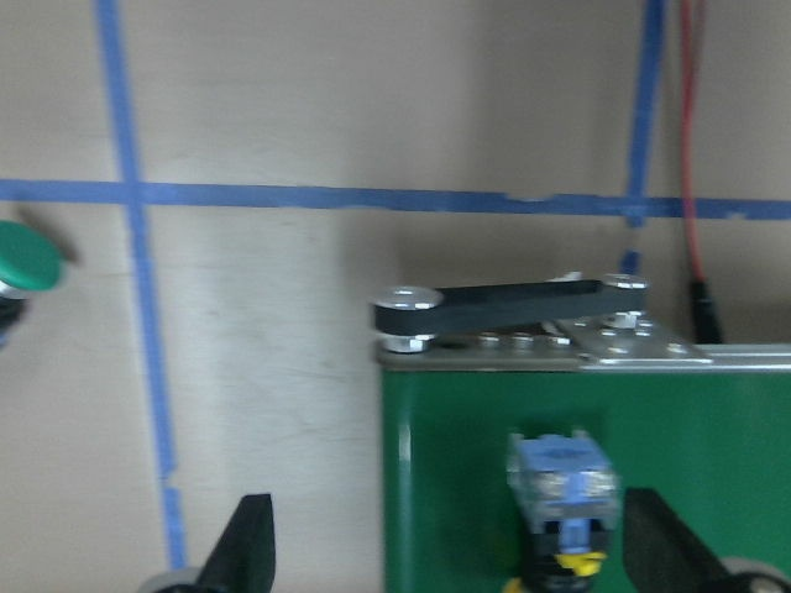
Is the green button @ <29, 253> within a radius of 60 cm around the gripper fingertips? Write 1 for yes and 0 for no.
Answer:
1
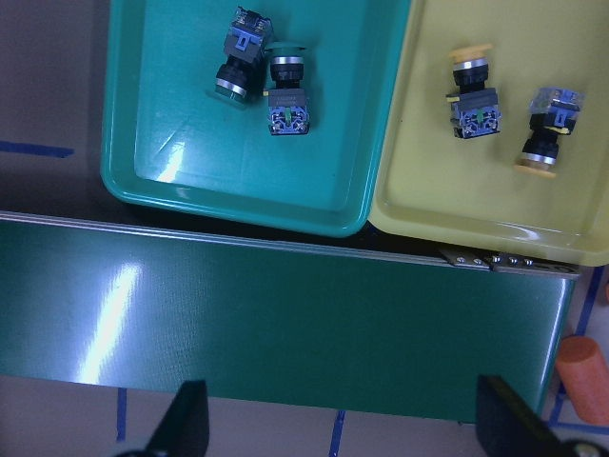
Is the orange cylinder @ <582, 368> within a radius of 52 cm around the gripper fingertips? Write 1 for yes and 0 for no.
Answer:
1
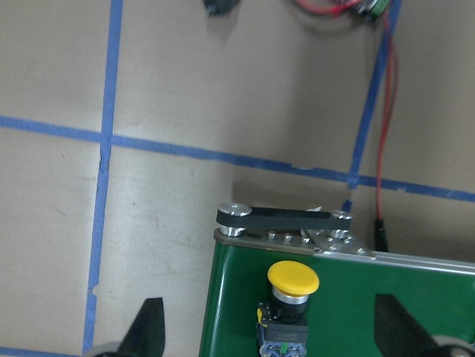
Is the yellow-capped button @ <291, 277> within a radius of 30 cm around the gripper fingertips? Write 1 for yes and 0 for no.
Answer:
1
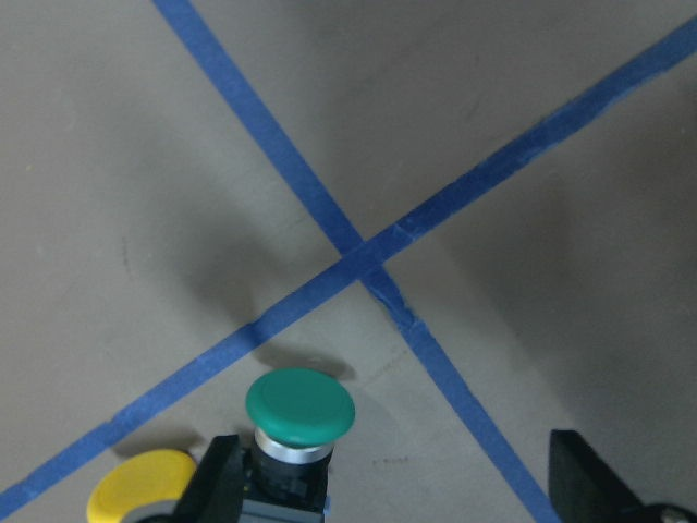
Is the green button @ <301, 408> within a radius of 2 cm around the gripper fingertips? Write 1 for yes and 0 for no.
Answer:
0
